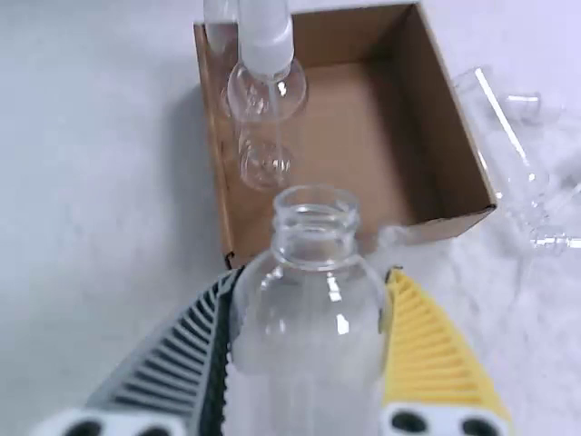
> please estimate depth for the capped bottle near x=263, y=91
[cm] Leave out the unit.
21.2
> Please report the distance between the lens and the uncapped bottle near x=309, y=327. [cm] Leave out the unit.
10.8
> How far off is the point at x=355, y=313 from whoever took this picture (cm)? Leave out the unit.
11.0
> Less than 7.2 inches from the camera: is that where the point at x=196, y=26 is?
No
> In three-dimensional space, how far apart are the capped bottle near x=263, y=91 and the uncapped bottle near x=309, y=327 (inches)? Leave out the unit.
5.6
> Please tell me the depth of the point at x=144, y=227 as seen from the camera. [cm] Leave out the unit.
27.3
